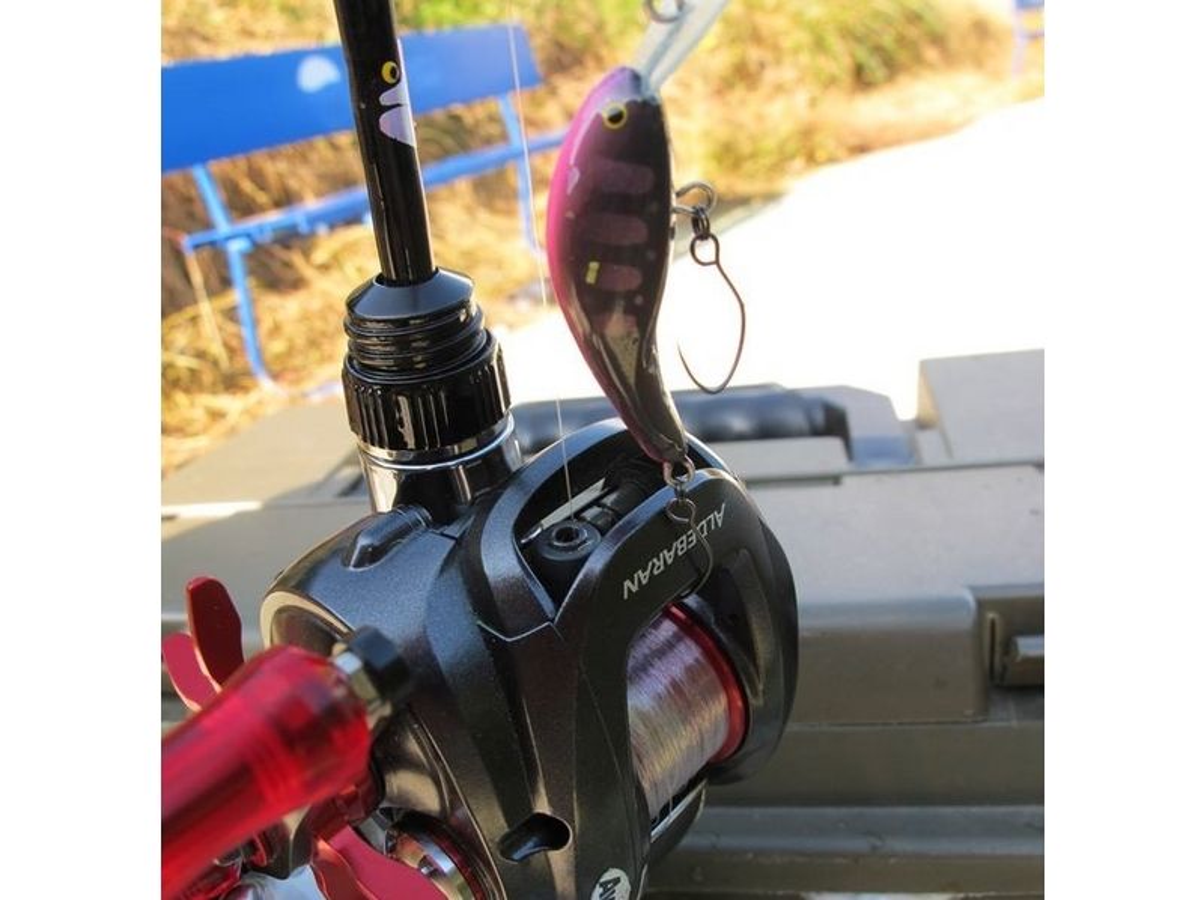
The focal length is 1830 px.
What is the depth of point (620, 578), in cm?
20.1
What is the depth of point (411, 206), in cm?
20.5
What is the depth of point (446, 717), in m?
0.192
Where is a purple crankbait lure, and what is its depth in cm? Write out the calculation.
Pixel: (617, 252)
Opposite edges: (605, 77), (647, 453)
Apparent size = sqrt((647 - 605)^2 + (453 - 77)^2) = 378 px
Real size: about 3.7 cm
Depth = focal length * real size / apparent size = 1830 * 3.7 / 378 = 17.9 cm
